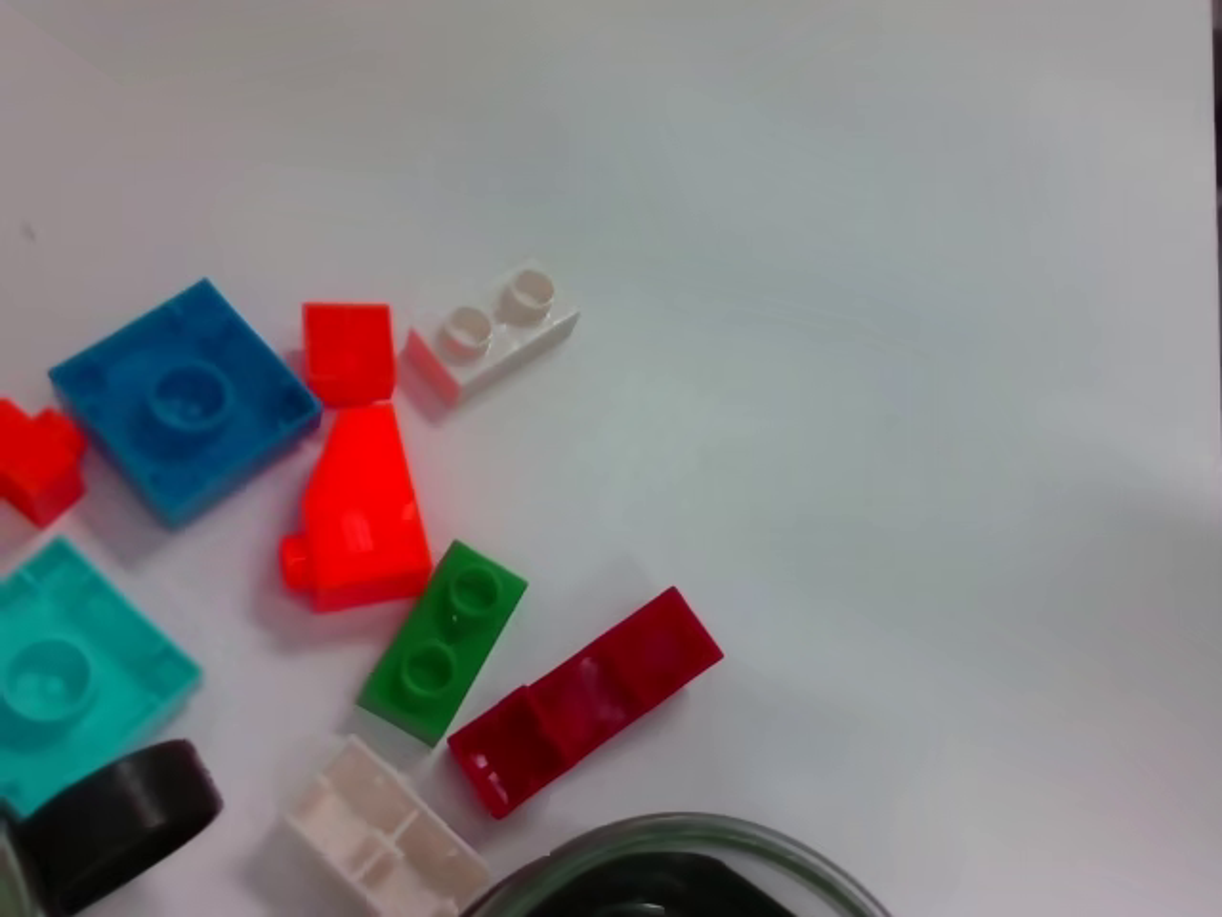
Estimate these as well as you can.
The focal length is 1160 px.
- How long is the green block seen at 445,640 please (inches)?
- 1.2 in
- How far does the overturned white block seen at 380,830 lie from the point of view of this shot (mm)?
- 181 mm
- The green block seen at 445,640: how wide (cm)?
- 1.5 cm
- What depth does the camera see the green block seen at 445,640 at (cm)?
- 19.5 cm
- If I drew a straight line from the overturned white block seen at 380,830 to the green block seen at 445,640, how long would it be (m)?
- 0.031 m
